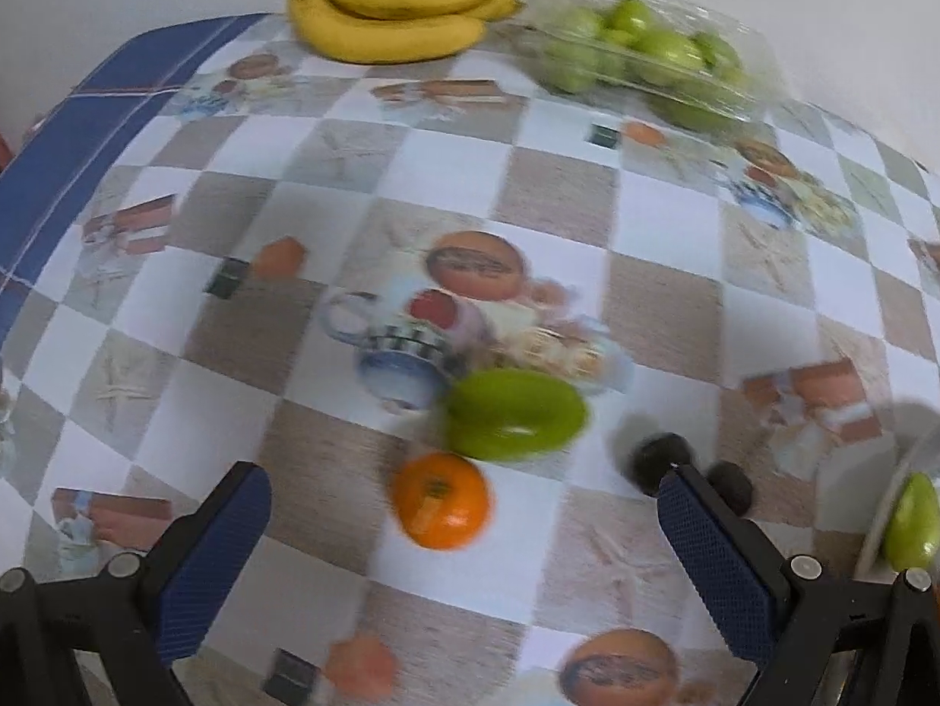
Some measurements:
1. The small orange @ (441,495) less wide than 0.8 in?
Nope.
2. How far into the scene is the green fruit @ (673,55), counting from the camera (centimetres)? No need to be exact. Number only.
26
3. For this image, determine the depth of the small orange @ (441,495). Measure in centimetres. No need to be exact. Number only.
15
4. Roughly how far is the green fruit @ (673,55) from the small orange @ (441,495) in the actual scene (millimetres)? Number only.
305
